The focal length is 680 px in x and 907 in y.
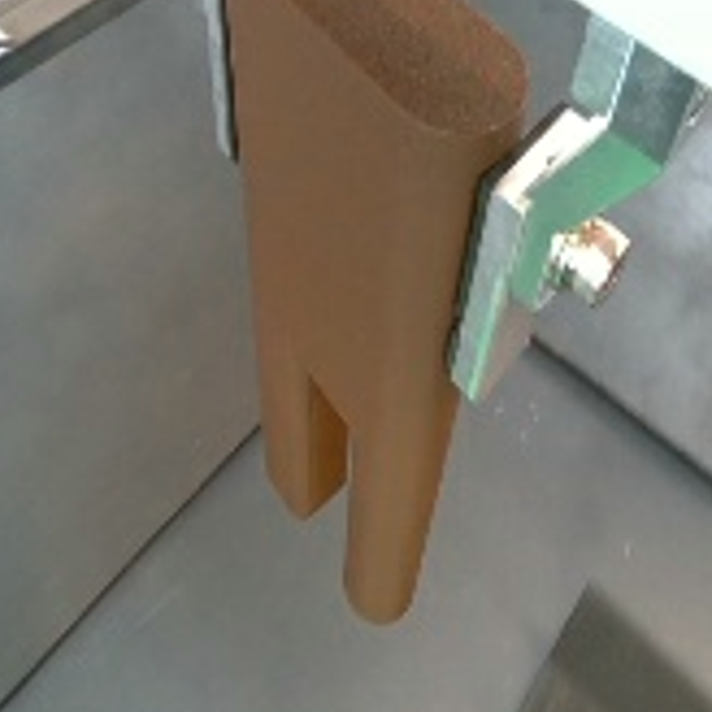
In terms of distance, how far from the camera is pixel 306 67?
0.399 feet

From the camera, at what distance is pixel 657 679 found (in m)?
0.360

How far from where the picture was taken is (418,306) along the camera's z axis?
0.127 metres

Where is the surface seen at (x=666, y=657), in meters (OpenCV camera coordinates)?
(0.161, 0.118, 0.360)

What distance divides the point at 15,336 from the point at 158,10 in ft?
0.562

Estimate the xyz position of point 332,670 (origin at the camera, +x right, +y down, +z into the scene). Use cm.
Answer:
(-1.4, 13.4, 38.5)

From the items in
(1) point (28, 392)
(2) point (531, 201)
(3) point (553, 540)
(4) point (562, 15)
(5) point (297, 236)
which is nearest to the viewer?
(2) point (531, 201)

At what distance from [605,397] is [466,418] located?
0.325 feet

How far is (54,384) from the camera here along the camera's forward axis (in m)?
0.374

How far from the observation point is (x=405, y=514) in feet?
0.587

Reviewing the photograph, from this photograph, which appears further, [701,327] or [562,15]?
[562,15]

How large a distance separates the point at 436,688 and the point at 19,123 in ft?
1.083

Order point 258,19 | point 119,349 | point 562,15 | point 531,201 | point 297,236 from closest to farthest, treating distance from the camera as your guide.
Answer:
point 531,201 < point 258,19 < point 297,236 < point 119,349 < point 562,15

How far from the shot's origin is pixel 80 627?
38.8cm

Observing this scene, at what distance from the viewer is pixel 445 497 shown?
17.39 inches

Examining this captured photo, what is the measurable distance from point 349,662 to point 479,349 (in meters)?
0.296

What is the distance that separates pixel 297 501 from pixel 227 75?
0.383ft

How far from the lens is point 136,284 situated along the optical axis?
1.320 ft

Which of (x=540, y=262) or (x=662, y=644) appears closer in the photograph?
(x=540, y=262)

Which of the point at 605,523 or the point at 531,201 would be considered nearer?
the point at 531,201

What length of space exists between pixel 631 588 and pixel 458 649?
0.112 m

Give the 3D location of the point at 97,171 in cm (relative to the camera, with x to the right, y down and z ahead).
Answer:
(-15.1, -8.1, 38.8)

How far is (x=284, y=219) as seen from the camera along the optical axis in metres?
0.151
